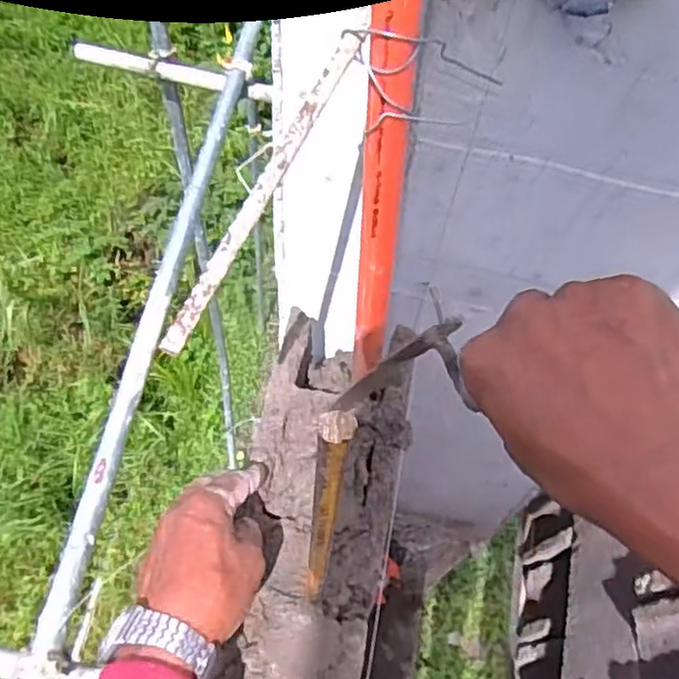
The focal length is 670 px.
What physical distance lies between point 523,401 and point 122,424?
1.277 meters

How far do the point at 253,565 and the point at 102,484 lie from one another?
3.300ft

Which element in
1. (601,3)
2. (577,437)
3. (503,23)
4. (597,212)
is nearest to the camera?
(577,437)

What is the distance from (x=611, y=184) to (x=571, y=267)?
0.342 feet

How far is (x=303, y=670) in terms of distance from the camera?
1.516 feet

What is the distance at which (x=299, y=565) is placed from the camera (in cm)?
50.1

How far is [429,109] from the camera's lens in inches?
18.55

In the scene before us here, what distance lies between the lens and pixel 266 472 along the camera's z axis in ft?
1.780

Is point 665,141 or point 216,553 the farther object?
point 665,141

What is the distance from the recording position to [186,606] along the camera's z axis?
0.384m

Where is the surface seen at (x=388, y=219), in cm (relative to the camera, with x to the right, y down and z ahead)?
(3.2, -7.7, 42.9)

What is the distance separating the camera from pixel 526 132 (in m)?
0.476

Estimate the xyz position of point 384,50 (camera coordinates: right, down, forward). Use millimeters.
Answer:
(23, -146, 337)

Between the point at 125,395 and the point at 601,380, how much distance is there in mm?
1337

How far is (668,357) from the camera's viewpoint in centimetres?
24.2

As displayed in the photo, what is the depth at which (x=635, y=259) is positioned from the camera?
1.822 feet

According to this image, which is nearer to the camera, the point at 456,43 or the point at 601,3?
the point at 601,3

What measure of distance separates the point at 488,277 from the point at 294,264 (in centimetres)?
19.9

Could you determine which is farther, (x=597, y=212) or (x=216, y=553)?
(x=597, y=212)

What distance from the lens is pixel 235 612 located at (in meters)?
0.395

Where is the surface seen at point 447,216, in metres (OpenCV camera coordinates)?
(0.091, -0.104, 0.565)

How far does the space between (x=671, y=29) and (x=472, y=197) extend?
0.616 feet

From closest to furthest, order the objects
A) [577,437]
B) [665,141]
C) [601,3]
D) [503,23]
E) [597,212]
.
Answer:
[577,437] → [601,3] → [503,23] → [665,141] → [597,212]
